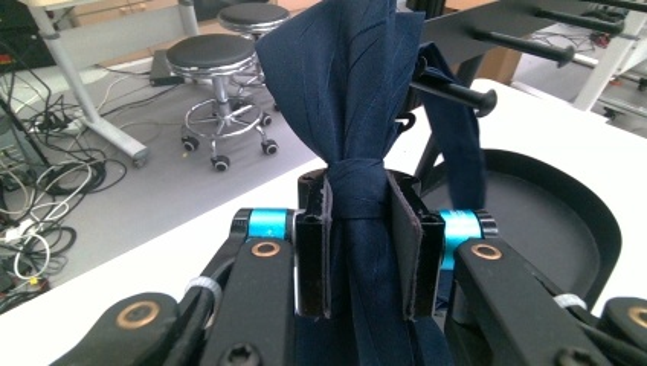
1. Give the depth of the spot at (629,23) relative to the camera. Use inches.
55.9 in, roughly.
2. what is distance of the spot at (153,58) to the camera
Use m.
Estimated at 2.020 m.
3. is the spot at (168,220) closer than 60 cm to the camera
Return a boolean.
false
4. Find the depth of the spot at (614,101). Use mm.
I'd say 1662 mm.
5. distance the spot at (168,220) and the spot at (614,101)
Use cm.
Approximately 214.2 cm.
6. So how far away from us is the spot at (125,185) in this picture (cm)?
It's roughly 126.5 cm from the lens.
